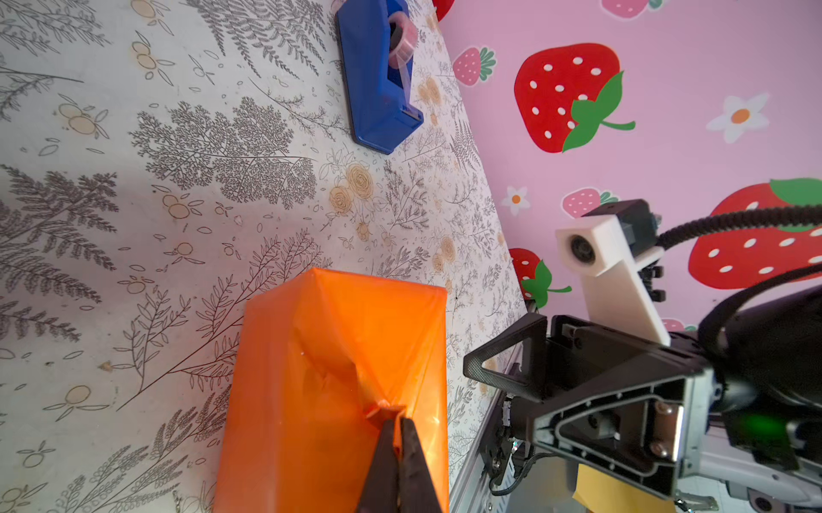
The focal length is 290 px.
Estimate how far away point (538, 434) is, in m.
0.148
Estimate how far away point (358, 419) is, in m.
0.101
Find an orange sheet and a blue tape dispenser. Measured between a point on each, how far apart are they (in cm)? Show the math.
Orange sheet: pixel (341, 357), depth: about 10.5 cm
Blue tape dispenser: pixel (378, 30), depth: about 30.1 cm
Offset in the image plane: about 26.4 cm
Depth offset = 30.1 - 10.5 = 19.6 cm
Straight-line distance = sqrt(offset in the image plane^2 + depth offset^2) = sqrt(26.4^2 + 19.6^2) = 32.9 cm
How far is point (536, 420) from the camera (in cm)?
14.7
